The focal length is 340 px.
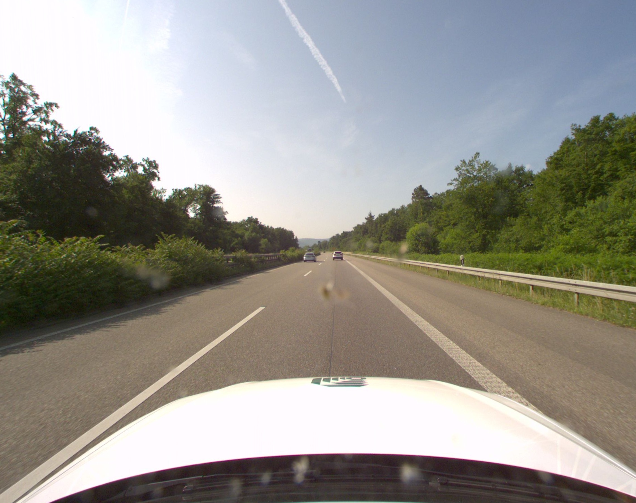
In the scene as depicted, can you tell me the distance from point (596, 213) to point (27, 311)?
124 feet

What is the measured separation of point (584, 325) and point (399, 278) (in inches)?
479

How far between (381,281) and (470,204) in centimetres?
3053

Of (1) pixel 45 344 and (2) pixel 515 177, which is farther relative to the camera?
(2) pixel 515 177

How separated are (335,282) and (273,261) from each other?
23471 millimetres

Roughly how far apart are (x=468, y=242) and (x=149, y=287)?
38.7 metres

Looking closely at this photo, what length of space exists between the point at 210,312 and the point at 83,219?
4247 cm

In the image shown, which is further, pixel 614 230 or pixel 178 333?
pixel 614 230

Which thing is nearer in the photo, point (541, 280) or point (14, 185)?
point (541, 280)

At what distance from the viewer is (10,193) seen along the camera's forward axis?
3936 cm

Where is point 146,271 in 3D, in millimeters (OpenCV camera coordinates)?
(-5953, 698, 12059)

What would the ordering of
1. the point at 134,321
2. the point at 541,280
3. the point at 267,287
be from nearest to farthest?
the point at 134,321 → the point at 541,280 → the point at 267,287

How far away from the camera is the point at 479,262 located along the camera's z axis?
1669 centimetres

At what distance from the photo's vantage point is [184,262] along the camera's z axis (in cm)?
1613

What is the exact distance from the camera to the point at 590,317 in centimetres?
717

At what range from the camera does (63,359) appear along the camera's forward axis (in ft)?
17.0

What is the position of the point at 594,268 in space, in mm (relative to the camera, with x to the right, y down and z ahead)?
(7933, 485, 9207)

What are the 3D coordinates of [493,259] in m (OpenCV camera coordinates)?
(8.65, 0.39, 16.07)

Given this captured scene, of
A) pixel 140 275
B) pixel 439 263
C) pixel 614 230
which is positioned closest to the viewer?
pixel 140 275

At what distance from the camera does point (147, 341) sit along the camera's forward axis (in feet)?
20.2

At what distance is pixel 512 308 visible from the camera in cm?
864

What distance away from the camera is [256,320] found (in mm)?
7699

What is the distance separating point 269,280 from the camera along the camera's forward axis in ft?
61.5
